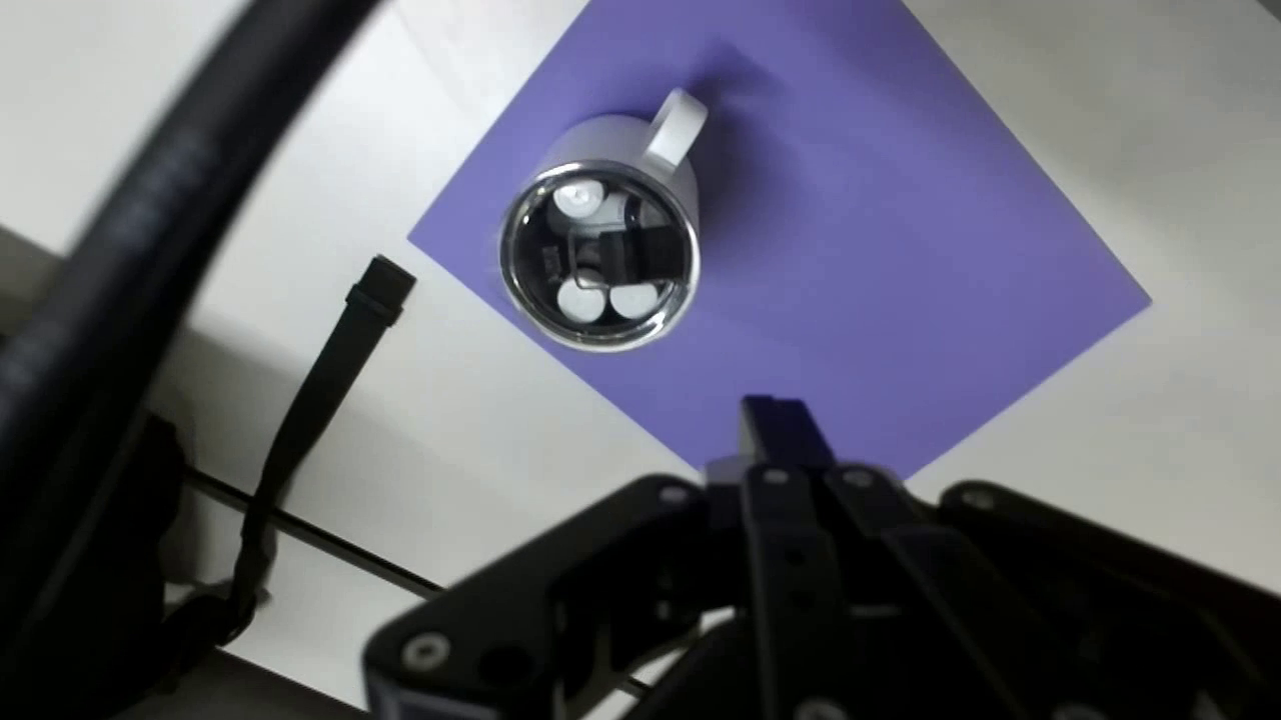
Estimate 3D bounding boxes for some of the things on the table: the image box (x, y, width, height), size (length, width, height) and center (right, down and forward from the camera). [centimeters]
black strap: [165, 255, 250, 421]; [34.8, 4.5, 4.5]; [-23.5, 8.3, 48.1] cm

